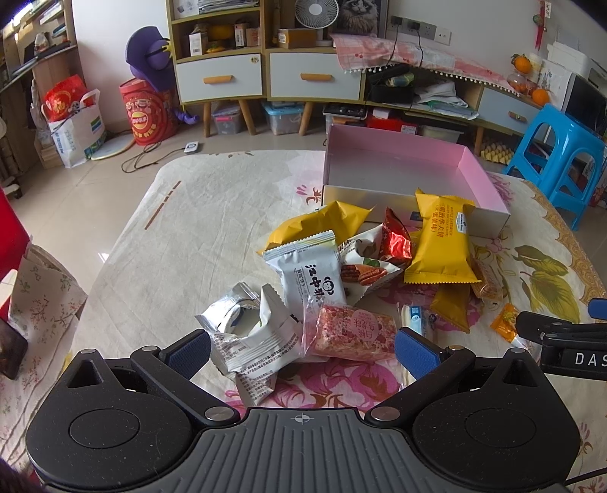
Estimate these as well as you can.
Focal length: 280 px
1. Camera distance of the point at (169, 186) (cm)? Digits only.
38.8
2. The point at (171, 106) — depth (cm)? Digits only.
111.4
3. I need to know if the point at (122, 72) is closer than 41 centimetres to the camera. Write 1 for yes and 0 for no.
0
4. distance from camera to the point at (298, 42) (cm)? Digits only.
83.3
